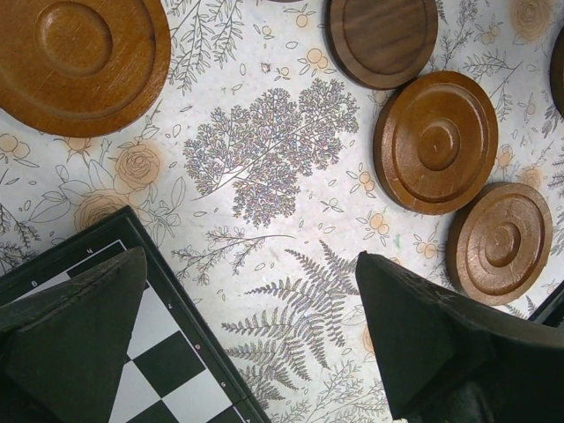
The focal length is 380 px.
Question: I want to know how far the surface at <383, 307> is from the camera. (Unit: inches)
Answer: 4.9 inches

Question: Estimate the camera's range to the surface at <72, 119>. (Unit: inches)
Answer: 8.3 inches

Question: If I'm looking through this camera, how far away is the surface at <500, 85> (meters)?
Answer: 0.324 meters

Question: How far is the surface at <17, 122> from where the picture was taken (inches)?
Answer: 8.3 inches

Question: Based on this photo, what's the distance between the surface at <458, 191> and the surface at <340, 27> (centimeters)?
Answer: 15.9 centimeters

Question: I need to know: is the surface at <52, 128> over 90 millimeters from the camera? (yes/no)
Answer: yes

